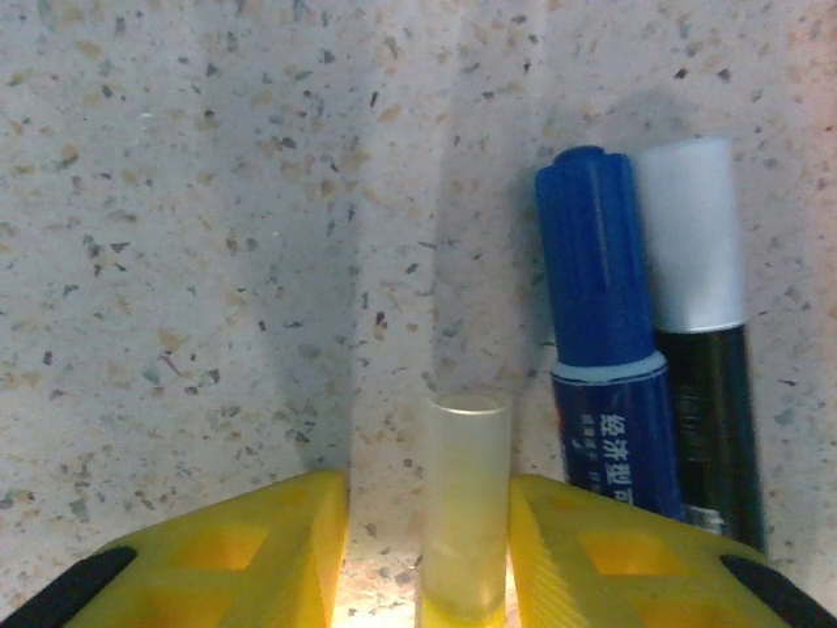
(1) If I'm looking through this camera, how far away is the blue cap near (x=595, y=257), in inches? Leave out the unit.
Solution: 3.1
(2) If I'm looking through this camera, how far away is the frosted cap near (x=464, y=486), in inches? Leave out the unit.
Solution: 3.5
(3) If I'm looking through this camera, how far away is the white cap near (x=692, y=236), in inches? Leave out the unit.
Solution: 3.2
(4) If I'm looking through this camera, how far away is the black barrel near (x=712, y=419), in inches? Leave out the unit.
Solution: 3.4
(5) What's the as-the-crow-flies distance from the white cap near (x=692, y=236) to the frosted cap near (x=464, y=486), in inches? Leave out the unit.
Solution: 2.2
